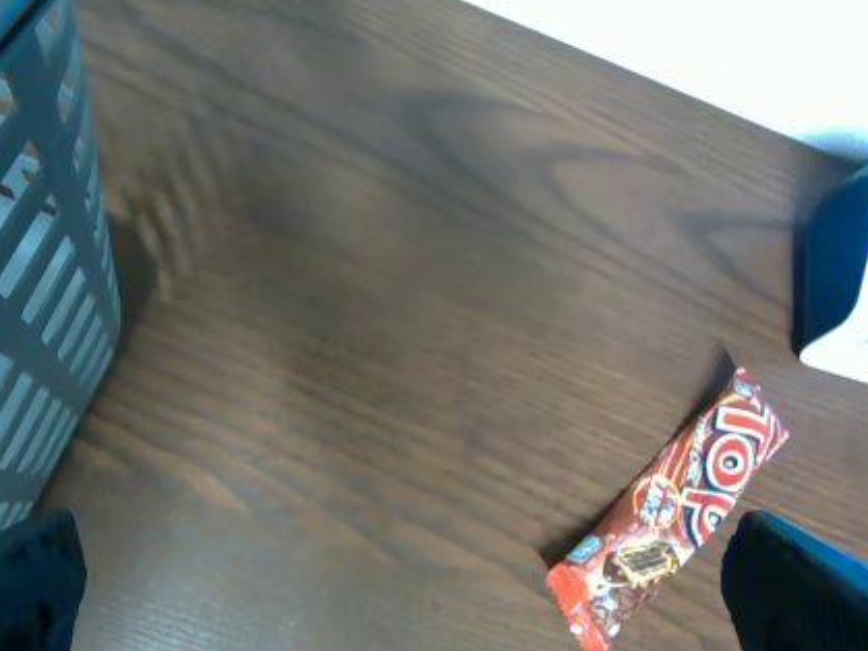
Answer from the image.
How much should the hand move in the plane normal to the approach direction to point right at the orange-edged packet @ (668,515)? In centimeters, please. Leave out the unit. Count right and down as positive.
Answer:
13.8, 17.5
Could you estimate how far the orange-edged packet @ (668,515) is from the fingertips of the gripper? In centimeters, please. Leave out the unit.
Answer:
29.6
